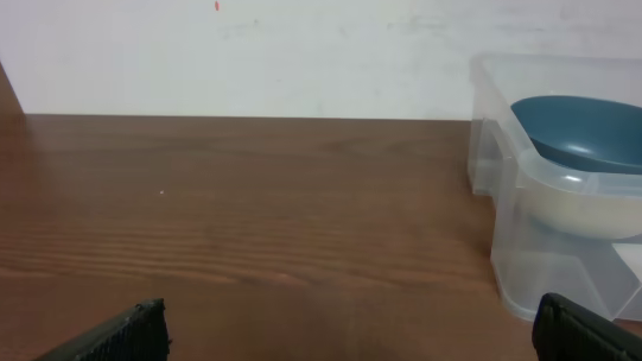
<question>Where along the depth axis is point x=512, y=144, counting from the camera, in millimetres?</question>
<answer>About 244 mm.</answer>
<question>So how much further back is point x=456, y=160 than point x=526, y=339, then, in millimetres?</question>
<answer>About 412 mm.</answer>
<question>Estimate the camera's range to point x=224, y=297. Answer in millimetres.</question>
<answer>About 317 mm.</answer>
